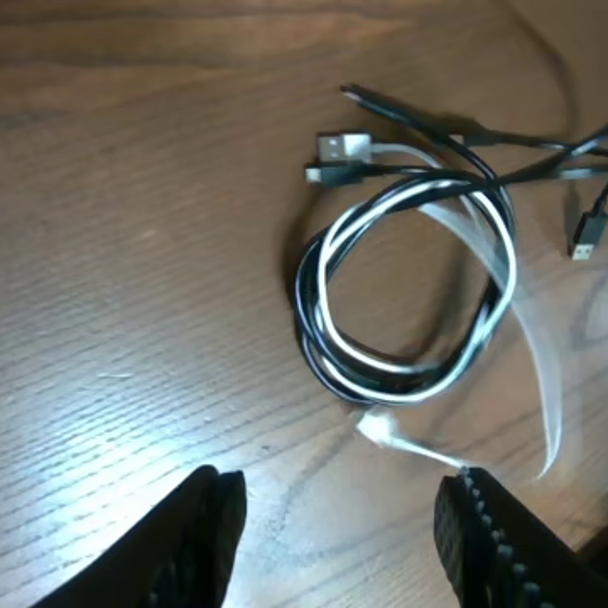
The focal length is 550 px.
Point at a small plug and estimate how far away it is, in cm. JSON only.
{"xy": [593, 220], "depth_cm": 32.9}
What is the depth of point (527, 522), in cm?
7.3
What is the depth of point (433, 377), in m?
0.297
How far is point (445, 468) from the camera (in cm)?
32.8
